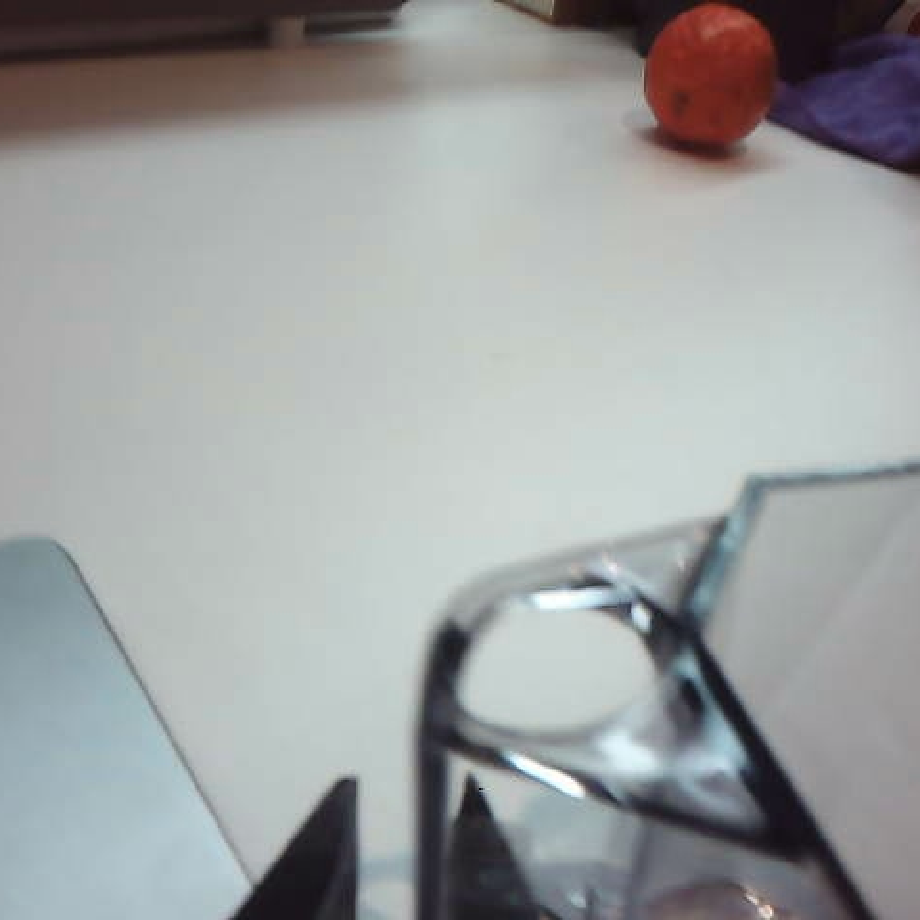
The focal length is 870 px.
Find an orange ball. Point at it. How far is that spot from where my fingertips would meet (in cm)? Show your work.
Where the fingertips would meet: pixel (410, 811), depth ≈ 9.5 cm
Orange ball: pixel (712, 66), depth ≈ 49.5 cm
Ahead = object depth - fingertip depth = 49.5 - 9.5 = 40.0 cm
Right of the fingertips ≈ 13.2 cm
Down from the fingertips ≈ -26.2 cm
Distance = sqrt(ahead^2 + right^2 + down^2) = sqrt(40.0^2 + 13.2^2 + (-26.2)^2) = 49.6 cm
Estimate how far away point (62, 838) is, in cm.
14.6
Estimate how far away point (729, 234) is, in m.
0.44
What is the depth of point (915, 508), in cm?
28.8
